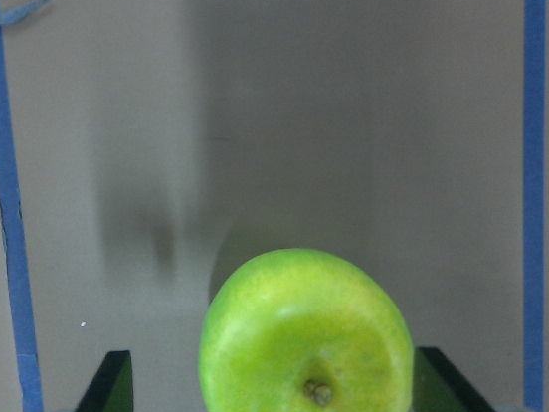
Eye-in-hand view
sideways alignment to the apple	Right: 1.3 centimeters.
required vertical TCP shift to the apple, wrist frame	Up: 0.4 centimeters.
